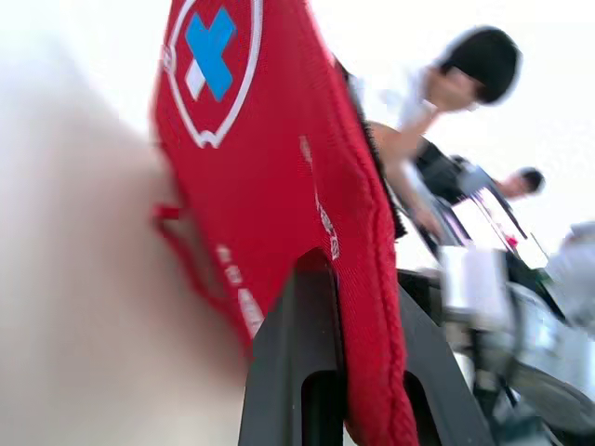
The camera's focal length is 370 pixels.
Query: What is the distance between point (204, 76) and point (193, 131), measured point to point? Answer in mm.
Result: 32mm
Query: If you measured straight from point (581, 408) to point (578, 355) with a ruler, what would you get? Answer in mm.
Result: 39mm
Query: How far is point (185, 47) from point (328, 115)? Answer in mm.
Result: 119mm
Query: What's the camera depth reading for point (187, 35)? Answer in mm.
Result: 154mm
